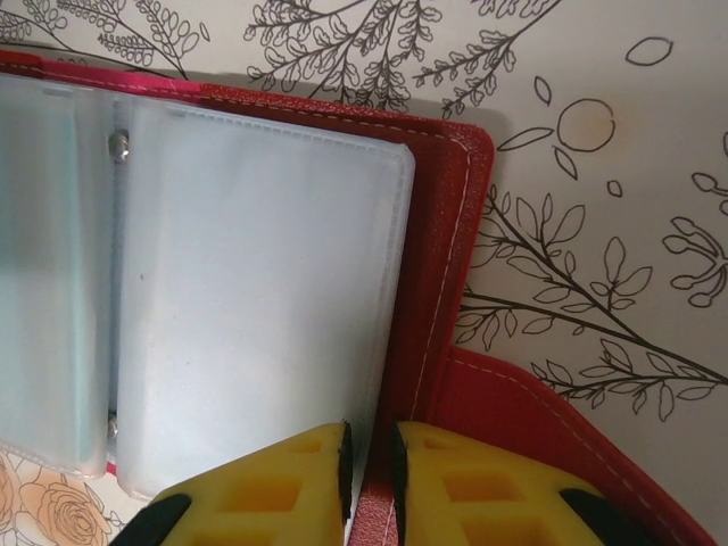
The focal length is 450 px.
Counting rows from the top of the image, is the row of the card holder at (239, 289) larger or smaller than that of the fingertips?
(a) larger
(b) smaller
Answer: (b) smaller
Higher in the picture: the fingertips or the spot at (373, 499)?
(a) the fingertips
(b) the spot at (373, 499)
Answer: (a) the fingertips
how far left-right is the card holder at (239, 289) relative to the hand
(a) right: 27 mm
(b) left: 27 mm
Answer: (b) left: 27 mm
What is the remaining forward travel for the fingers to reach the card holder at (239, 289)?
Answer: 10 mm
